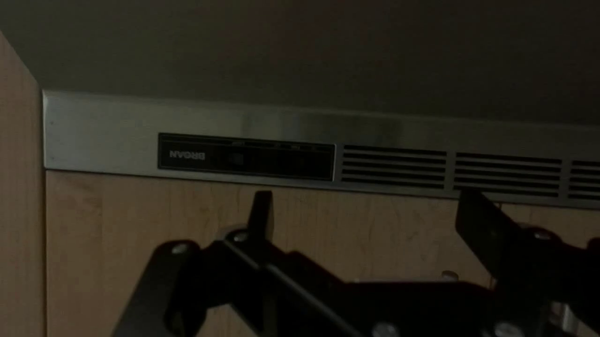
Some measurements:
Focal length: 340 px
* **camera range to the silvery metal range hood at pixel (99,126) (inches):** 11.0
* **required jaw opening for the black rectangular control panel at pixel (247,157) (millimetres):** 29
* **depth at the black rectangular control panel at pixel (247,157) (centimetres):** 27.8
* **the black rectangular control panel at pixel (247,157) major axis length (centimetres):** 14.3
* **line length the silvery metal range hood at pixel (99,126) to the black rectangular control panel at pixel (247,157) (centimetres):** 12.4
